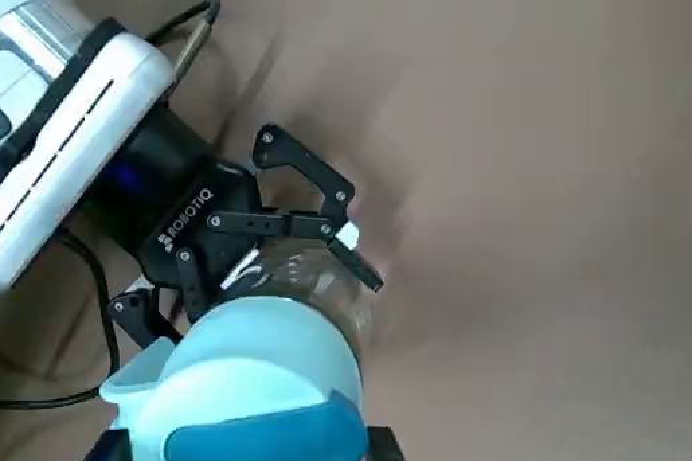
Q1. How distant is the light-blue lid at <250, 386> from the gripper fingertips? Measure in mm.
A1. 31

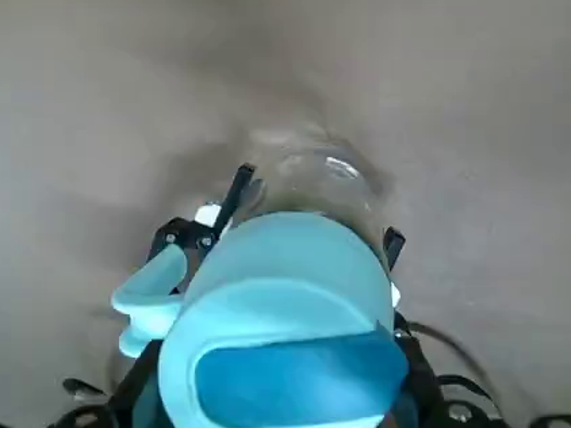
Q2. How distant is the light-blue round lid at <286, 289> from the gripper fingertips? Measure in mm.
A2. 43

